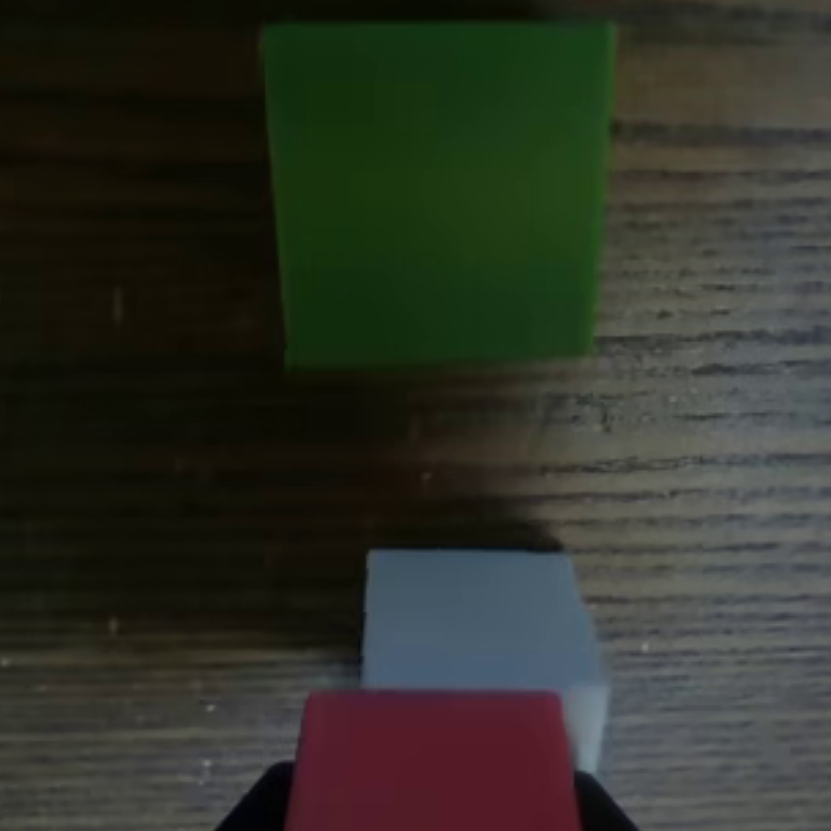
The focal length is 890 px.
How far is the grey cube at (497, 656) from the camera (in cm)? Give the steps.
Real size ≈ 2.7 cm
Opposite edges: (361, 650), (601, 662)
Apparent size = √((601 − 361)² + (662 − 650)²) = 240 px
Distance = focal length × real size ÷ apparent size = 890 × 2.7 ÷ 240 = 10.0 cm
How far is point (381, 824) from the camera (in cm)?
7.7
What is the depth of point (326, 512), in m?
0.111
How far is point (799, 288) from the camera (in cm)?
10.2
